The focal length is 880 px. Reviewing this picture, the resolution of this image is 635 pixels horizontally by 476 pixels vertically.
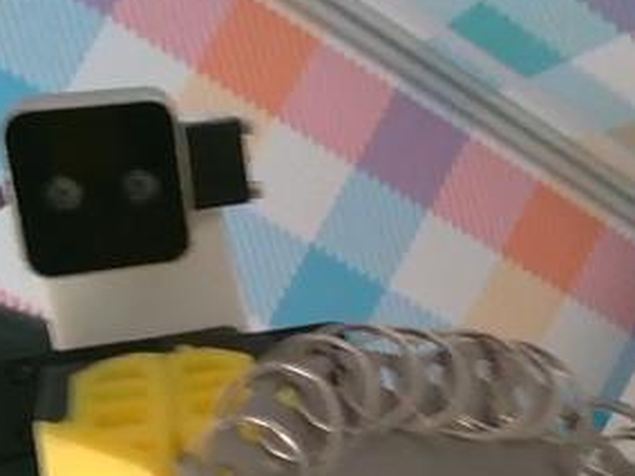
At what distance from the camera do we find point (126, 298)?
23.0 centimetres

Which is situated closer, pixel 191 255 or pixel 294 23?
pixel 191 255

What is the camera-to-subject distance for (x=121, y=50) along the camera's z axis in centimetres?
82.8

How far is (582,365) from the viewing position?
0.91 metres

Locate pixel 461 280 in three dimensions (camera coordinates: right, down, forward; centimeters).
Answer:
(14.7, 4.4, 88.5)

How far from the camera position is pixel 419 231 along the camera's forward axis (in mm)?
876

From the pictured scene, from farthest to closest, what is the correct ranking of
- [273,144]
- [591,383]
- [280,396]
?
[591,383] > [273,144] > [280,396]

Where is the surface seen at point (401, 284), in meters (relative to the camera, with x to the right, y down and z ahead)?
(0.084, 0.048, 0.873)

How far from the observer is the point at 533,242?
0.90 meters

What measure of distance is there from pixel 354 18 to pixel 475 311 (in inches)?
12.15

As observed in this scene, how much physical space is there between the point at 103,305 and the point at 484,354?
4.07 inches

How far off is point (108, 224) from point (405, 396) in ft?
0.32

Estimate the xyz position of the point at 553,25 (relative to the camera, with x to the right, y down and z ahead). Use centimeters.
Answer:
(18.0, -16.0, 67.5)

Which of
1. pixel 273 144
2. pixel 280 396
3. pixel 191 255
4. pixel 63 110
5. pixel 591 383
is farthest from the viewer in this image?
pixel 591 383

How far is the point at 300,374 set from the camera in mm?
157

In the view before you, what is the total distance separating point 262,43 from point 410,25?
0.457 ft

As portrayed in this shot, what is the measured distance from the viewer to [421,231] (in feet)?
2.88

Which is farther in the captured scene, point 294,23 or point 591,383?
point 591,383

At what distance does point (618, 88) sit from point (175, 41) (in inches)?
15.64

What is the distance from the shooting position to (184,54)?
33.01 inches

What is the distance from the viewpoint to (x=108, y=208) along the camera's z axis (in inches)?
8.73

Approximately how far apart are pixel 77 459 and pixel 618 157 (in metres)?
0.78

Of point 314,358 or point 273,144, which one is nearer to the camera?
point 314,358
